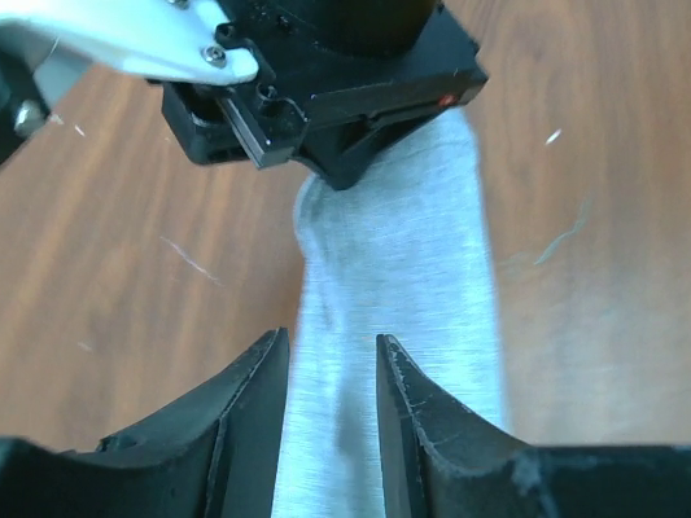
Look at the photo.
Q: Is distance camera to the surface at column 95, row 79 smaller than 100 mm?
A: no
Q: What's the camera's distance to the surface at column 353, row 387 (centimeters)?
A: 20.8
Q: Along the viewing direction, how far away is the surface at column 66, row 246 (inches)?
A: 11.0
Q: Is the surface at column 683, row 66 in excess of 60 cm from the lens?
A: no
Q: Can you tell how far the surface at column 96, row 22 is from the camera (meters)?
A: 0.100
